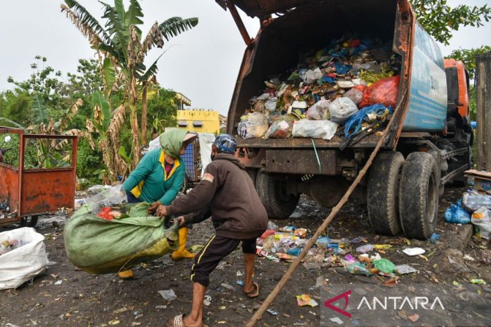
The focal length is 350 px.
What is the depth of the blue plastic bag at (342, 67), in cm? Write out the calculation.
Opposite edges: (334, 67), (351, 67)
True size ~ 22.2 cm
Size in the image = 351 - 334 = 17 px
Depth = focal length * true size / size in the image = 350 * 22.2 / 17 = 457.1 cm
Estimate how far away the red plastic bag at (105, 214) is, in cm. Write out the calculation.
Opposite edges: (97, 215), (113, 215)
True size ~ 11.7 cm
Size in the image = 113 - 97 = 16 px
Depth = focal length * true size / size in the image = 350 * 11.7 / 16 = 255.9 cm
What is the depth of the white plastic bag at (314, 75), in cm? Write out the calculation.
Opposite edges: (303, 81), (321, 72)
True size ~ 26.4 cm
Size in the image = sqrt((321 - 303)**2 + (81 - 72)**2) = 20 px
Depth = focal length * true size / size in the image = 350 * 26.4 / 20 = 462.0 cm
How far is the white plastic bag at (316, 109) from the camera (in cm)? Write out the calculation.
Opposite edges: (306, 112), (329, 112)
True size ~ 26.0 cm
Size in the image = 329 - 306 = 23 px
Depth = focal length * true size / size in the image = 350 * 26.0 / 23 = 395.7 cm
